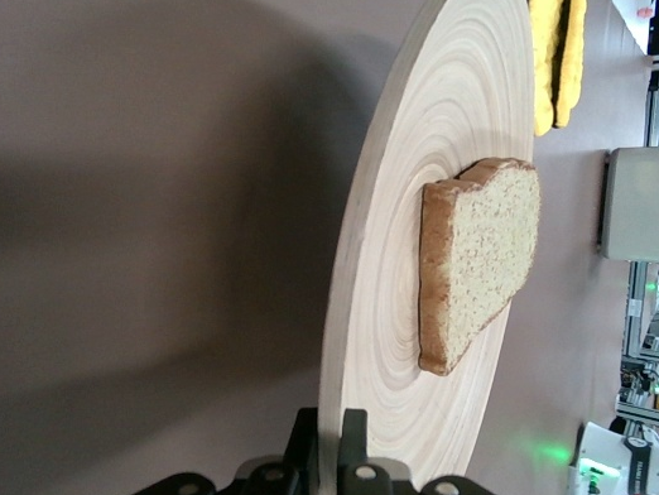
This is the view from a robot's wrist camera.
Q: In this picture, how far from the camera is the point at x=301, y=254, in m? Just the number.
A: 0.288
Q: In this picture, how far from the camera is the point at x=492, y=301, in m? Just the number.
A: 0.316
Q: In this picture, how far from the camera is the point at x=121, y=129, in m? Just the number.
A: 0.200
Q: In this picture, how far from the camera is the point at x=124, y=316, in m? Just the number.
A: 0.205
Q: In this picture, how far from the camera is the point at x=540, y=385, in m? Just the number.
A: 0.762
